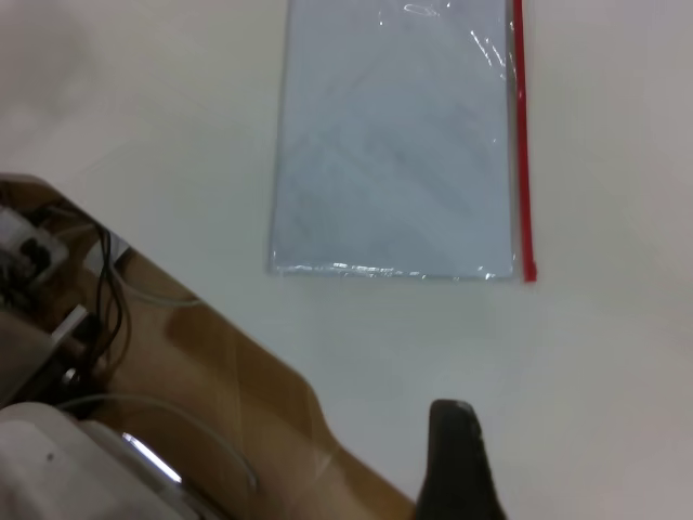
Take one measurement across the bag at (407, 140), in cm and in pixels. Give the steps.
Actual span ~ 23.3 cm
Endpoints: (277, 140), (525, 140)
Span in pixels = 525 - 277 = 248 px
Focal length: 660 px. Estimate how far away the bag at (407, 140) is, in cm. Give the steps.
Distance from the camera = focal length * actual span / span in pixels = 660 * 23.3 / 248 = 62.0 cm
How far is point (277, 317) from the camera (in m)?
0.57
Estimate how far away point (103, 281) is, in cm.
150.5
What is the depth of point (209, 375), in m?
1.43
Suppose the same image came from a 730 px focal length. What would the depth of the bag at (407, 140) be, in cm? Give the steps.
Distance from the camera = focal length * actual span / span in pixels = 730 * 23.3 / 248 = 68.6 cm
